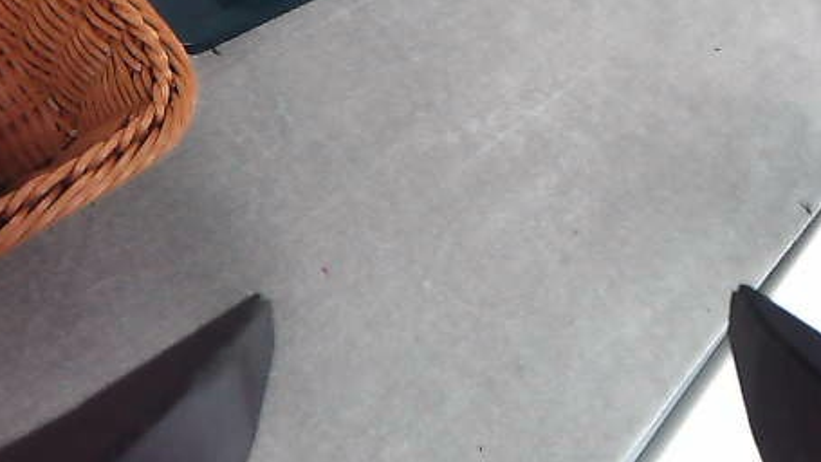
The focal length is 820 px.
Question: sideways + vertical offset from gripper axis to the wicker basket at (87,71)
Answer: It's 0.157 metres left and 0.021 metres down in the gripper's frame.

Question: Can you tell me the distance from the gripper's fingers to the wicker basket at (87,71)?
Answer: I estimate 0.247 metres.

